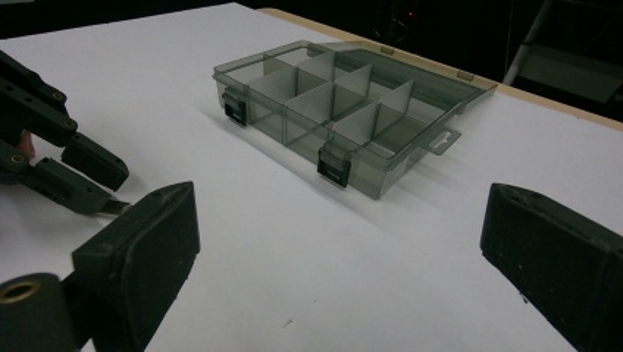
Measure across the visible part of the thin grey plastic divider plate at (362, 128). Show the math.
True size ≈ 21.3 cm
Edges: (214, 76), (449, 145)
Size in pixels = √((449 - 214)² + (145 - 76)²) = 245 px
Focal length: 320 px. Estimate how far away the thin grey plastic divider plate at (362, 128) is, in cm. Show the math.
Distance = focal length × true size / size in pixels = 320 × 21.3 / 245 = 27.8 cm
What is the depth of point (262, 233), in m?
0.21
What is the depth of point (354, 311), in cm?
17.3
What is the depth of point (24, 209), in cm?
21.1
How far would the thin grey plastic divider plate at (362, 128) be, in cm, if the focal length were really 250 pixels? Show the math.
Distance = focal length × true size / size in pixels = 250 × 21.3 / 245 = 21.7 cm
